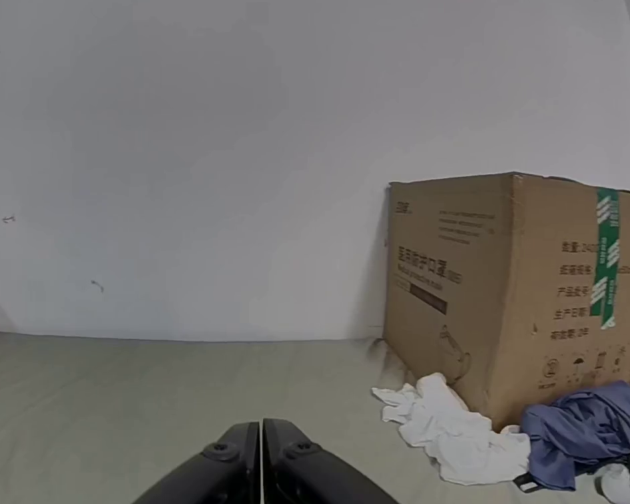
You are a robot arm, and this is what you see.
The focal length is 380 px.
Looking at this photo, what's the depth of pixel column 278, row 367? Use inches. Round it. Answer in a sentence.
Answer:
Pixel column 278, row 367 is at a depth of 38 inches.
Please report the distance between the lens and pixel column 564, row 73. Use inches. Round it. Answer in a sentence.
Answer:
Along the camera's viewing axis, pixel column 564, row 73 is 49 inches out.
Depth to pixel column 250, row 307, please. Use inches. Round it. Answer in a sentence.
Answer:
The photo places pixel column 250, row 307 at a depth of 46 inches.
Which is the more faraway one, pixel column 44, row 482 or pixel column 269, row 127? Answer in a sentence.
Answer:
In this photo, of pixel column 44, row 482 and pixel column 269, row 127, the more distant one is pixel column 269, row 127.
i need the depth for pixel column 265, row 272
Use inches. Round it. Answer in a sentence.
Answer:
The camera sees pixel column 265, row 272 at a depth of 45 inches.
